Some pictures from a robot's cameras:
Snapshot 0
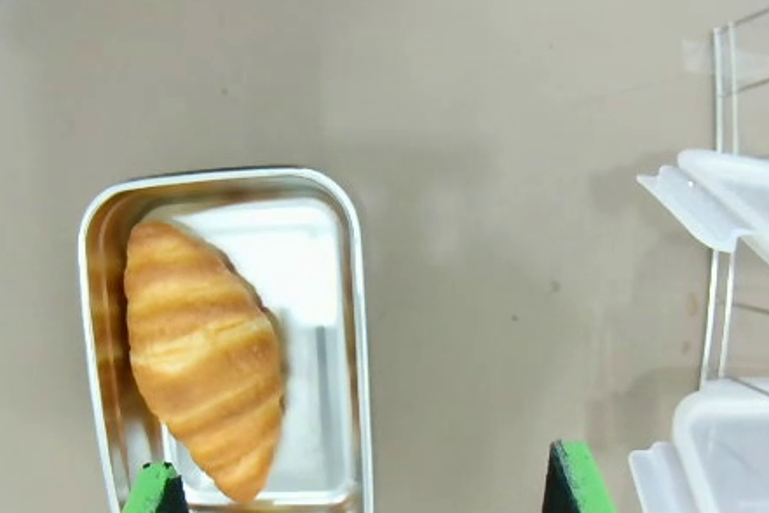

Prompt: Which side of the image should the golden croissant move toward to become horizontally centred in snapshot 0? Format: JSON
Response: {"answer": "right"}

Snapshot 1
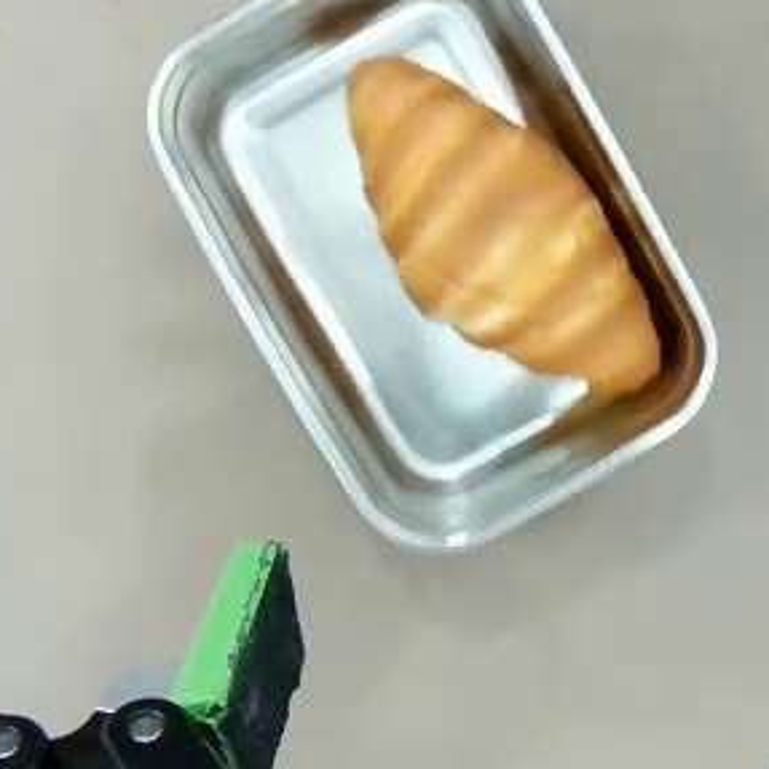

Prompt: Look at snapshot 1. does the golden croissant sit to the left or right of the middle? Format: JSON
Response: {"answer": "right"}

